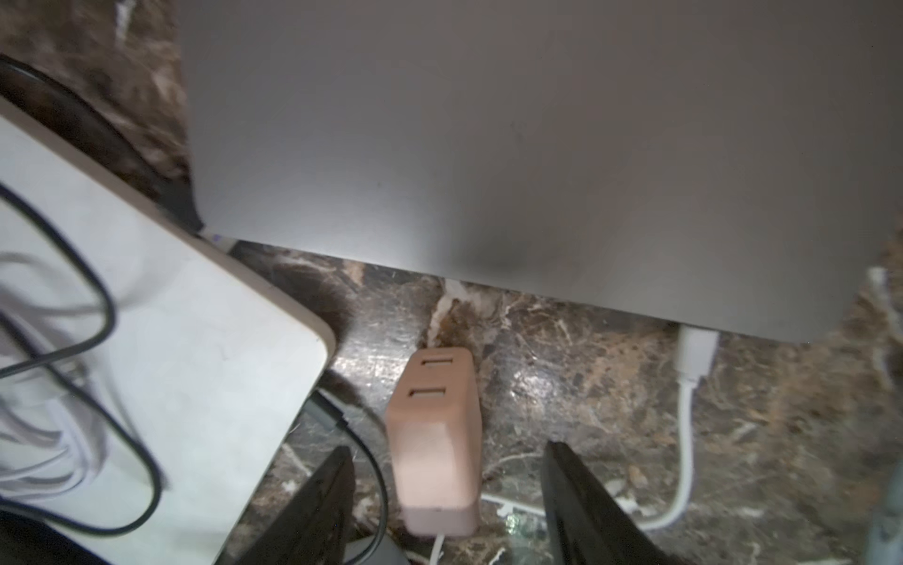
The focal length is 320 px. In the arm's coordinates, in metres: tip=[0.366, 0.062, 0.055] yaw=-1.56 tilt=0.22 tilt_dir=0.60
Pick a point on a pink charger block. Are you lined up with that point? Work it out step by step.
Pink charger block: at (434, 440)
Spot straight below the gripper: (451, 460)
Error right in the picture ≈ -0.005 m
Error up in the picture ≈ 0.006 m
Picture right, in the arm's axes = (cos(yaw), sin(yaw)) = (cos(-1.56), sin(-1.56)) = (0.011, -1.000)
Picture up, in the arm's axes = (-sin(yaw), cos(yaw)) = (1.000, 0.011)
Move = error right × picture right + error up × picture up = -0.005 × (0.011, -1.000) + 0.006 × (1.000, 0.011) = (0.006, 0.005) m
Target = tip + move = (0.366, 0.062) + (0.006, 0.005) = (0.372, 0.067) m
Distance to move = √(0.006² + 0.005²) = 0.008 m
Lined up (within 0.02 m)? 0.008 < 0.02, so yes
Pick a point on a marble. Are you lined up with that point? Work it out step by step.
Marble: at (587, 392)
Spot straight below the gripper: (451, 460)
Error right in the picture ≈ 0.051 m
Error up in the picture ≈ -0.001 m
Picture right, in the arm's axes = (cos(yaw), sin(yaw)) = (cos(-1.56), sin(-1.56)) = (0.011, -1.000)
Picture up, in the arm's axes = (-sin(yaw), cos(yaw)) = (1.000, 0.011)
Move = error right × picture right + error up × picture up = 0.051 × (0.011, -1.000) + (-0.001) × (1.000, 0.011) = (0.000, -0.051) m
Target = tip + move = (0.366, 0.062) + (0.000, -0.051) = (0.366, 0.011) m
Distance to move = √(0.000² + (-0.051)²) = 0.051 m
Lined up (within 0.02 m)? 0.051 ≥ 0.02, so no
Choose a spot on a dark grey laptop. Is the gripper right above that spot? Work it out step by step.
Dark grey laptop: at (537, 146)
Spot straight below the gripper: (451, 460)
Error right in the picture ≈ 0.022 m
Error up in the picture ≈ 0.085 m
Picture right, in the arm's axes = (cos(yaw), sin(yaw)) = (cos(-1.56), sin(-1.56)) = (0.011, -1.000)
Picture up, in the arm's axes = (-sin(yaw), cos(yaw)) = (1.000, 0.011)
Move = error right × picture right + error up × picture up = 0.022 × (0.011, -1.000) + 0.085 × (1.000, 0.011) = (0.085, -0.021) m
Target = tip + move = (0.366, 0.062) + (0.085, -0.021) = (0.451, 0.041) m
Distance to move = √(0.085² + (-0.021)²) = 0.088 m
Lined up (within 0.02 m)? 0.088 ≥ 0.02, so no
